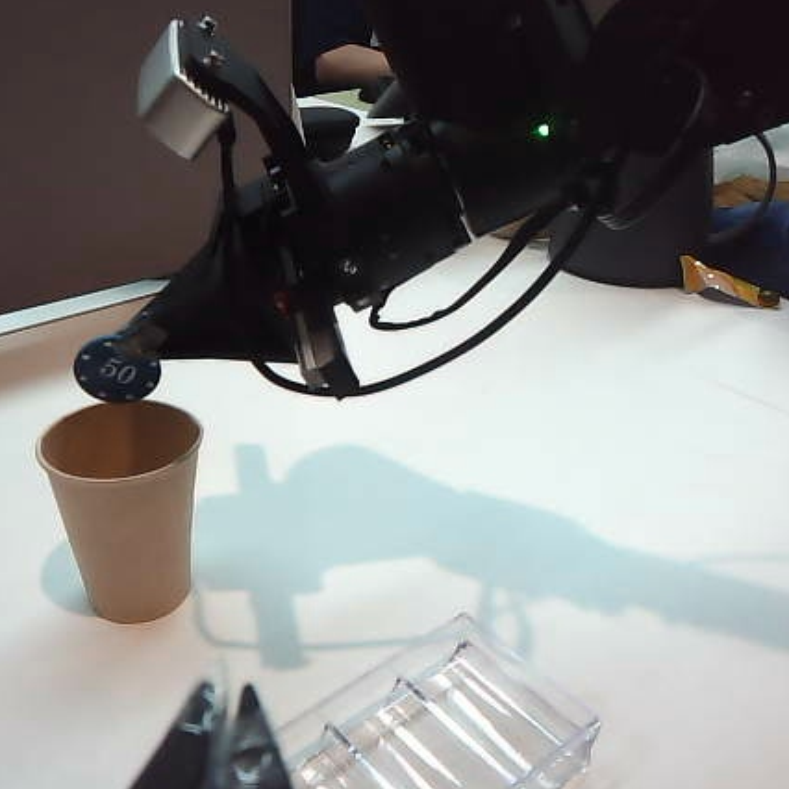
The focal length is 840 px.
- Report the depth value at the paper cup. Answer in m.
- around 0.373 meters
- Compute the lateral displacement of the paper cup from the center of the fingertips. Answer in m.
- left by 0.073 meters
